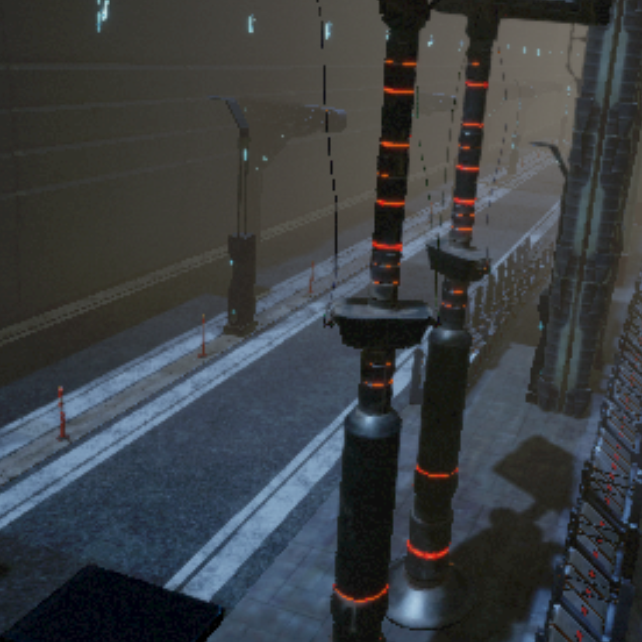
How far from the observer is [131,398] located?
16.1m

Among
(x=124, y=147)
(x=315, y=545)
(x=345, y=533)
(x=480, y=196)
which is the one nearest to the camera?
(x=345, y=533)

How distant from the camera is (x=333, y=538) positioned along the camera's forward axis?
1200cm

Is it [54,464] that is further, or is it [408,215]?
[408,215]

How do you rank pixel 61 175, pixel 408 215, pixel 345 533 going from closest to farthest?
pixel 345 533, pixel 61 175, pixel 408 215

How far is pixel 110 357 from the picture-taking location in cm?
1793

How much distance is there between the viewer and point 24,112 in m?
18.1

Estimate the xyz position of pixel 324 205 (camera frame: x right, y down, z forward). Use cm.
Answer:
(31, -506, 3262)

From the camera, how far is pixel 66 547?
1200 cm

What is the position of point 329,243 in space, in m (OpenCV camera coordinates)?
(0.44, -2.87, 27.23)

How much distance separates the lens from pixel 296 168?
29802mm

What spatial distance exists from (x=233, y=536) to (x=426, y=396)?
4.22 meters

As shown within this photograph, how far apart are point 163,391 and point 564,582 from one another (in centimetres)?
957

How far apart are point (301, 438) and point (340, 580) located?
22.5 ft

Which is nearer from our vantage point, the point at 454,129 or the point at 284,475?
the point at 284,475

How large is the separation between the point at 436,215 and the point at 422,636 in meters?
23.9

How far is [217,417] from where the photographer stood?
1546 centimetres

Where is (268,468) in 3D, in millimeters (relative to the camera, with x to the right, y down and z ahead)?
(-769, 2502, 13794)

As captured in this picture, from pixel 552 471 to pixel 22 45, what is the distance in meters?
14.7

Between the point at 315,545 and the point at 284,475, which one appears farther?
the point at 284,475

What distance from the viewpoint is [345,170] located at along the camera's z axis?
1328 inches

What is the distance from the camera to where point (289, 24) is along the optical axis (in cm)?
2698

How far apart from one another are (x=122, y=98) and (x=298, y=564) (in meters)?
14.1
